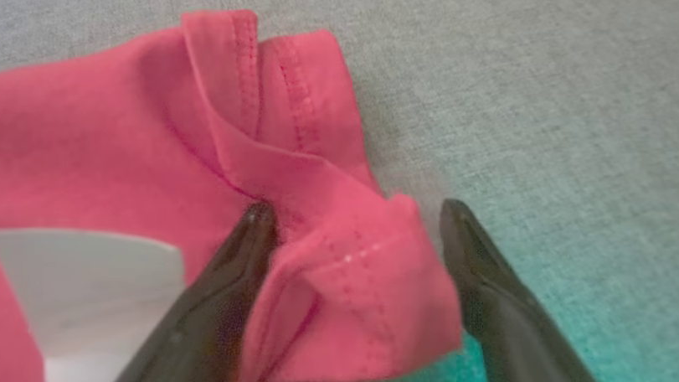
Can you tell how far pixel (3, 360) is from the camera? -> 0.088 metres
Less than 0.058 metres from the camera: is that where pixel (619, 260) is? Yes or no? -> no
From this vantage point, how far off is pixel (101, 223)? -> 0.099 metres
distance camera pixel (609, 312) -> 0.090 metres
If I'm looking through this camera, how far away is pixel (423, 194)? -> 0.106 metres
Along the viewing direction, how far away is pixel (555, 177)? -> 0.107 metres
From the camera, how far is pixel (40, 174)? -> 0.100 metres
